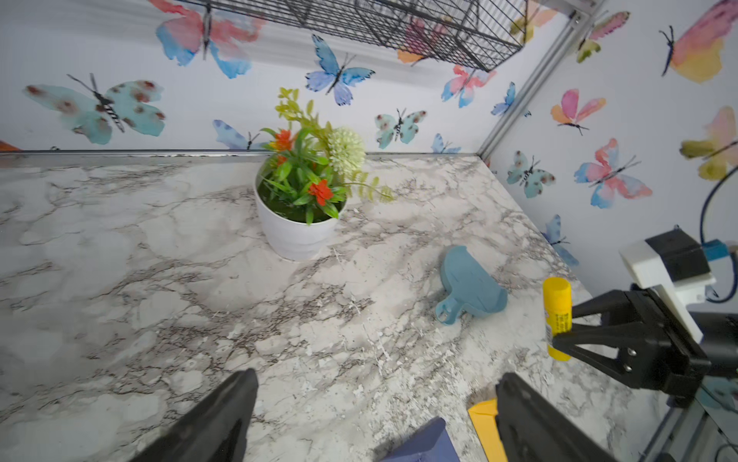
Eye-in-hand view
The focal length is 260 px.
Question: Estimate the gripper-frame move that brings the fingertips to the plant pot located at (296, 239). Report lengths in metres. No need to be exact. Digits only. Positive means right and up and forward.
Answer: [-0.10, -0.08, 0.25]

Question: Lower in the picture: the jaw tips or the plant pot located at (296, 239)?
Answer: The jaw tips.

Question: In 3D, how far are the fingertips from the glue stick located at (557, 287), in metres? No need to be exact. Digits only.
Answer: 0.25

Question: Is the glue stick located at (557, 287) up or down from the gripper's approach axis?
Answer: down

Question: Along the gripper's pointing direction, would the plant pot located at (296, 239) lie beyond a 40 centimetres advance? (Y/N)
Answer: N.

